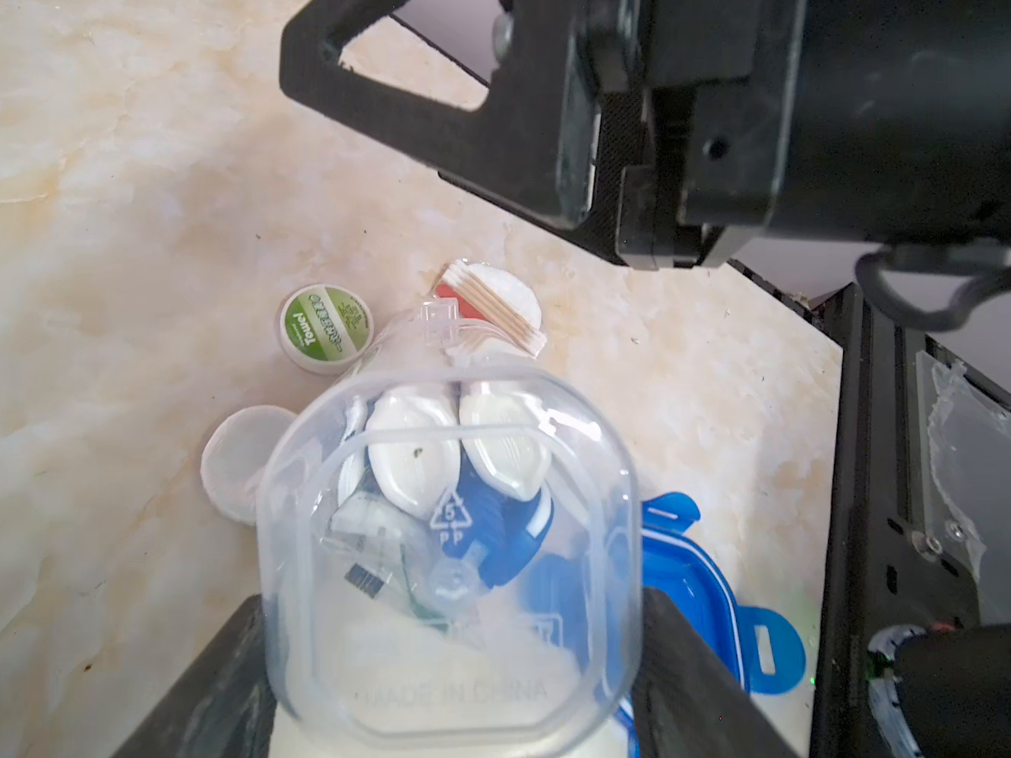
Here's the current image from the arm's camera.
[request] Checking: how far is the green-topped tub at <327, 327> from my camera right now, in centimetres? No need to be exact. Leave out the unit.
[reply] 26
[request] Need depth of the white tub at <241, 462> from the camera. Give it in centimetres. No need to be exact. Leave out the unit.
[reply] 21
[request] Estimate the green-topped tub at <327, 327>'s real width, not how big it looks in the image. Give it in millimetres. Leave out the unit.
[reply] 47
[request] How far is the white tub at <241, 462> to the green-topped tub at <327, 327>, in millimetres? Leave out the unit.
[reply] 77
